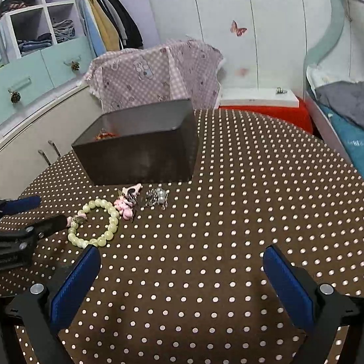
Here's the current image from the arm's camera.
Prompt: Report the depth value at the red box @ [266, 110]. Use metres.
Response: approx. 1.196 metres

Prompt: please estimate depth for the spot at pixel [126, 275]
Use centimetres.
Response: approx. 15.7 centimetres

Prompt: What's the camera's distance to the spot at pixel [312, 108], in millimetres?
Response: approx. 1112 millimetres

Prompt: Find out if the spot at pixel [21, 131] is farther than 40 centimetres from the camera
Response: yep

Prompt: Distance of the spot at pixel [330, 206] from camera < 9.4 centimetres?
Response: nope

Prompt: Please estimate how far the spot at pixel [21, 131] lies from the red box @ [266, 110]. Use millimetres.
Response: approx. 1349 millimetres

